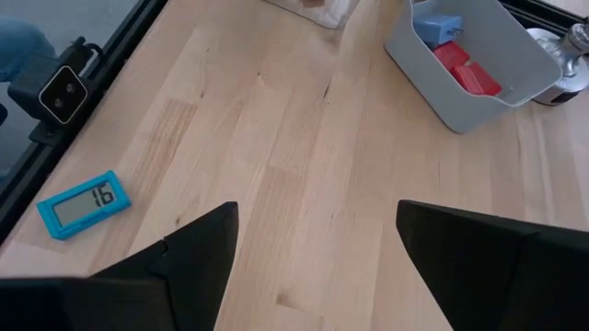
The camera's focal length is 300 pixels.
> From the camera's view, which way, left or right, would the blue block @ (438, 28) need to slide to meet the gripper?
left
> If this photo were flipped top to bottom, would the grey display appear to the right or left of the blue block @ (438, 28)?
left
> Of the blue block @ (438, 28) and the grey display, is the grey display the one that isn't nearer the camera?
no
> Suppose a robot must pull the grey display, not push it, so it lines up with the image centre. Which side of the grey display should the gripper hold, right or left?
right
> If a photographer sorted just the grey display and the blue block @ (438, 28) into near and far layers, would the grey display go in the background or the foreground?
the foreground
